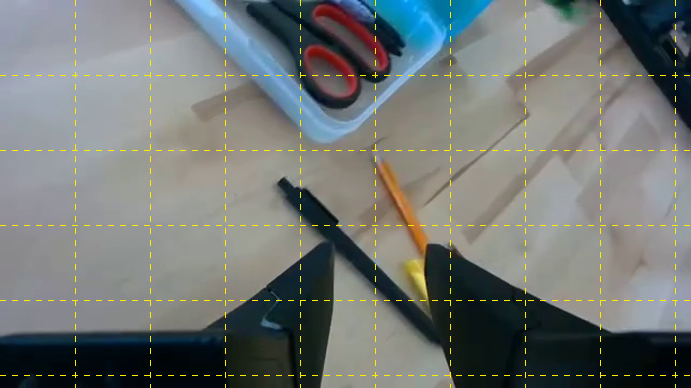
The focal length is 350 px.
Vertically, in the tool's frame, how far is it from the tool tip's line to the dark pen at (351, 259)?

5.2 centimeters down

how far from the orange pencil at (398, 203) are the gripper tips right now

Approximately 13.3 centimeters

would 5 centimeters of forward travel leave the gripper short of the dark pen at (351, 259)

Yes

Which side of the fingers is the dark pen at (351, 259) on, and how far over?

0.9 centimeters to the left

